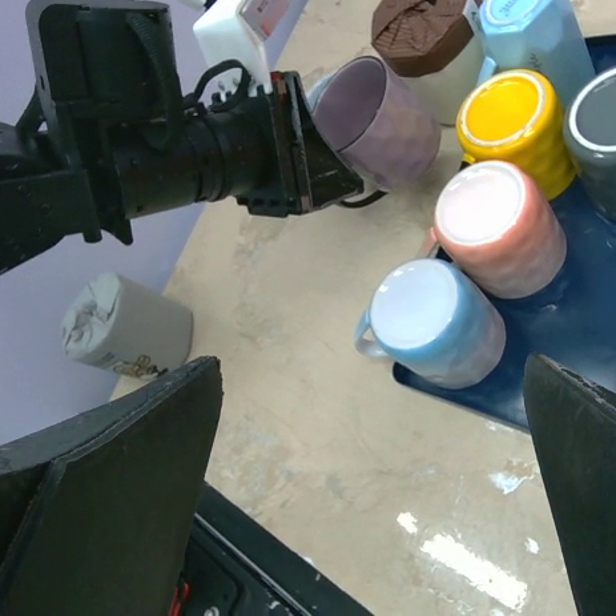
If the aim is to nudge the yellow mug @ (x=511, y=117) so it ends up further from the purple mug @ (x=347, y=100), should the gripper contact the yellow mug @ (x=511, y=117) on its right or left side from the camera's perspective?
left
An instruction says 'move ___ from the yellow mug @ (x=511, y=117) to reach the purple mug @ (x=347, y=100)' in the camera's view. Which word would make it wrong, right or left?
right
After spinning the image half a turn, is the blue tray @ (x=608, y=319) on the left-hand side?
yes
